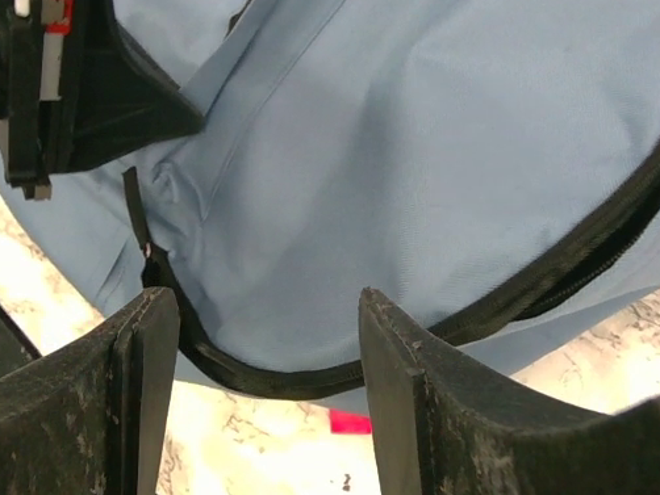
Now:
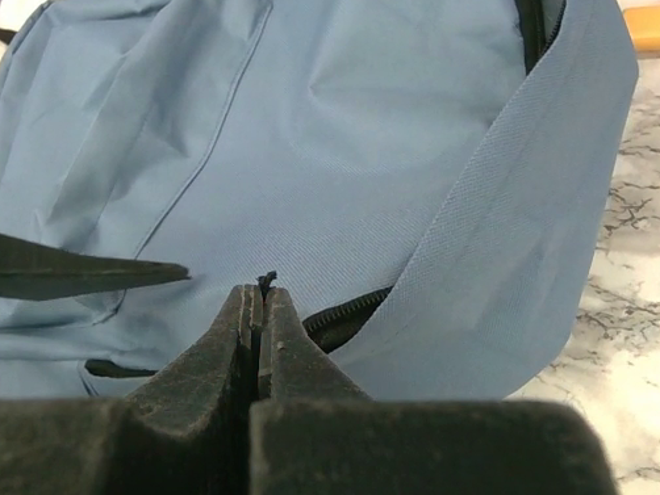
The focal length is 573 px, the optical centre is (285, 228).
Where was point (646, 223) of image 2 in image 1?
out of view
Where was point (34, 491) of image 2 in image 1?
on the gripper
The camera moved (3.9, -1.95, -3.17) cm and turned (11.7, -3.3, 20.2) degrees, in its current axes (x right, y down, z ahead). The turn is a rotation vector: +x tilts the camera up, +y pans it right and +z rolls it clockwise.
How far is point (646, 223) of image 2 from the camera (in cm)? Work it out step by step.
Same point in image 1: out of view, so can't triangulate
Depth ≈ 29.4 cm
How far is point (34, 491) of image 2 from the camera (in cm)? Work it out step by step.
Same point in image 1: it moves with the camera, so can't triangulate
Depth ≈ 3.0 cm
